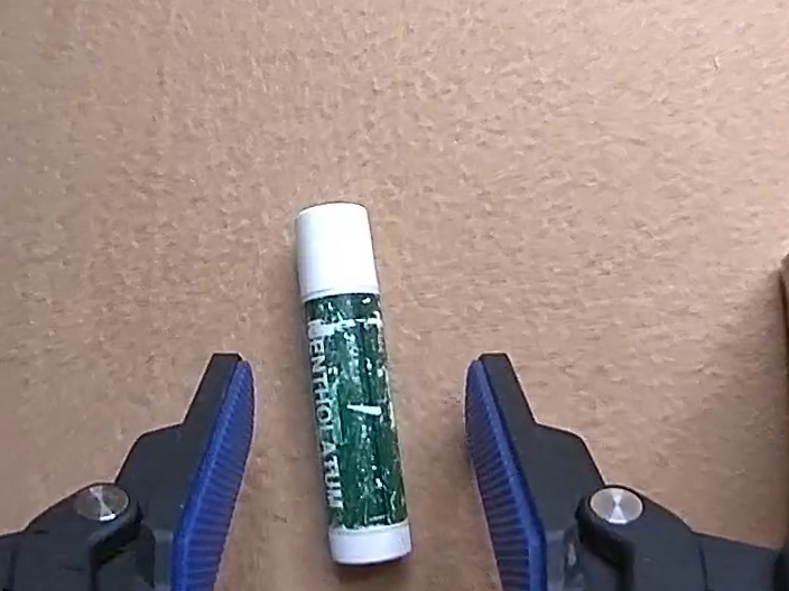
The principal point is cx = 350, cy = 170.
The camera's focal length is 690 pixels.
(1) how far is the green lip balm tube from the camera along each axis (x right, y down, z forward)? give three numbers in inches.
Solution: (-0.1, 0.6, 5.3)
